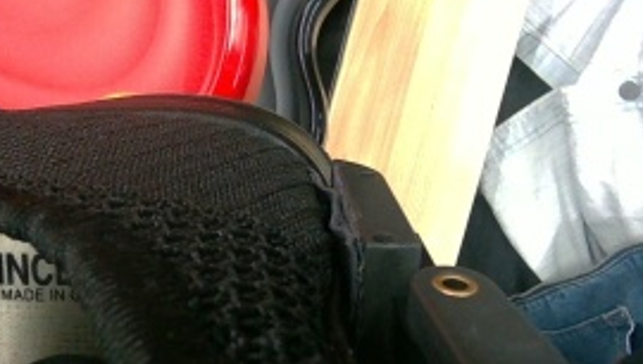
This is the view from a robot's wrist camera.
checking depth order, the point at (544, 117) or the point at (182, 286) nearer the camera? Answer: point at (182, 286)
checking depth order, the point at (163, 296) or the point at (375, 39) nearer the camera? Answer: point at (163, 296)
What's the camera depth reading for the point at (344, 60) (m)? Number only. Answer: 0.510
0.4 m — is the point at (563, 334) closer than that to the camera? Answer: no
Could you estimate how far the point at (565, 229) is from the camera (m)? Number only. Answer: 0.507
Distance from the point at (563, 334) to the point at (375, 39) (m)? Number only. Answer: 0.343
